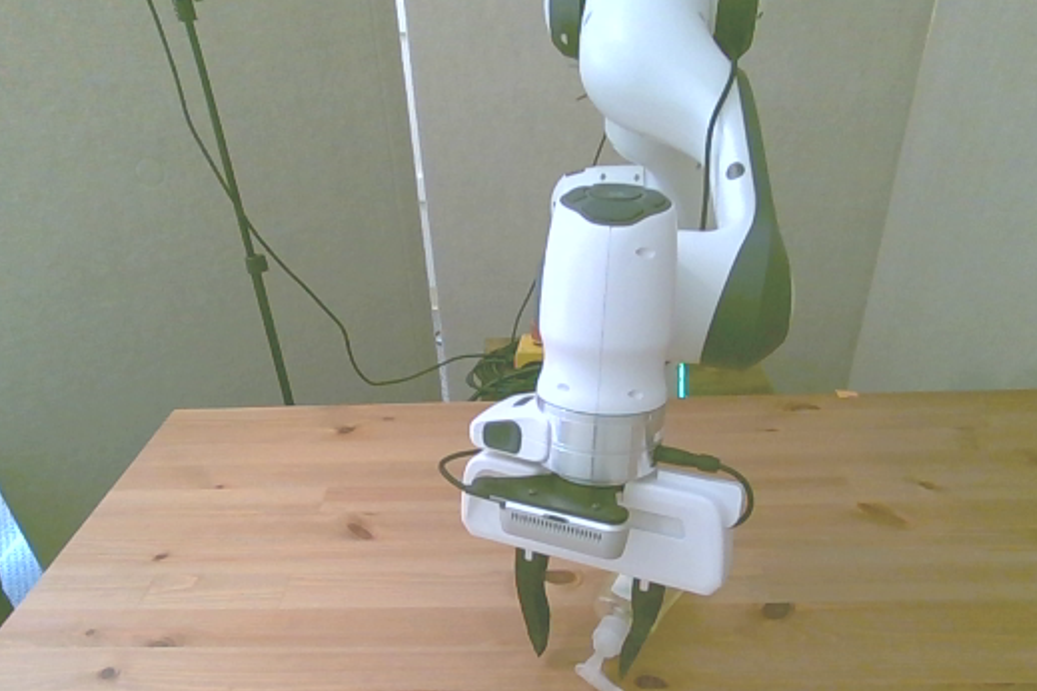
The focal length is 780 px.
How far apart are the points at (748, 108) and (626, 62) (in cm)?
10.2
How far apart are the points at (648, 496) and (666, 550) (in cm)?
4.0
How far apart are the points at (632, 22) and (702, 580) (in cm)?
42.9
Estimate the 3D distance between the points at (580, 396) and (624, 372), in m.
0.03
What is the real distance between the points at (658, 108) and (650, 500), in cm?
32.6
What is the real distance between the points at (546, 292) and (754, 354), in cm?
16.3
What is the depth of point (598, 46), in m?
0.62
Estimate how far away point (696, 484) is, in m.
0.52
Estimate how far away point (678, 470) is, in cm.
52.2
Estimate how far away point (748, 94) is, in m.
0.60
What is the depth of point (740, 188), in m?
0.57
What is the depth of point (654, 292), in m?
0.47
